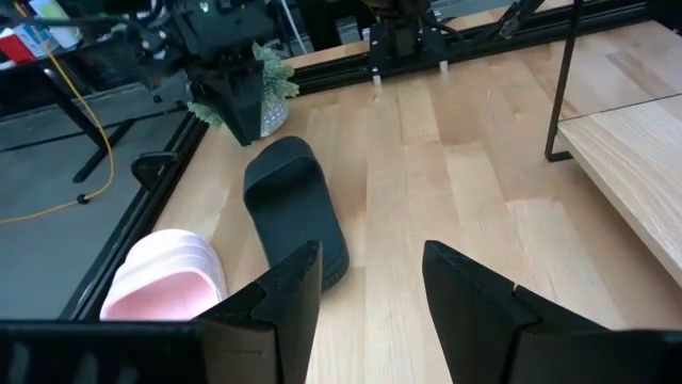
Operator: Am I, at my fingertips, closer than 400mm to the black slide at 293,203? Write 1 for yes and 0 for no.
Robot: 1
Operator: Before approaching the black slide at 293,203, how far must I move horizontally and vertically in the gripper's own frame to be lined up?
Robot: left 66mm and down 81mm
